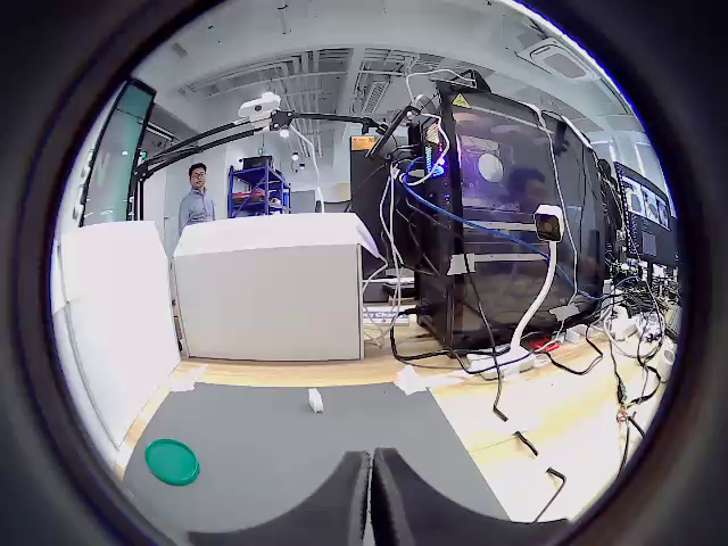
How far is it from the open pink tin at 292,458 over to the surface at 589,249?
Open pink tin not found
